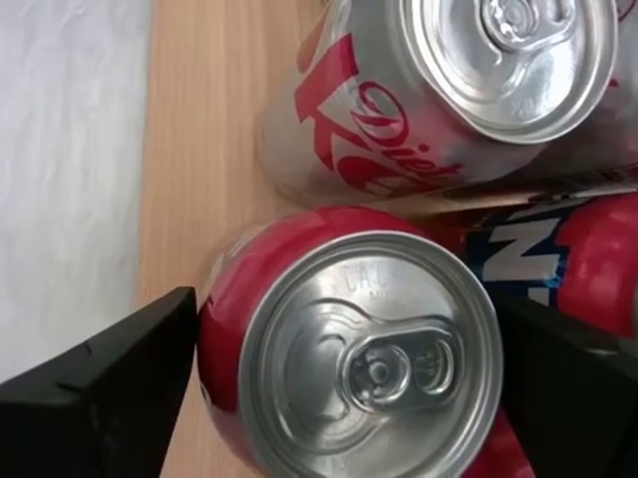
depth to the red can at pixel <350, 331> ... 83 millimetres
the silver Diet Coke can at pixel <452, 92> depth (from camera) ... 97 millimetres
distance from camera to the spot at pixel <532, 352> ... 85 millimetres
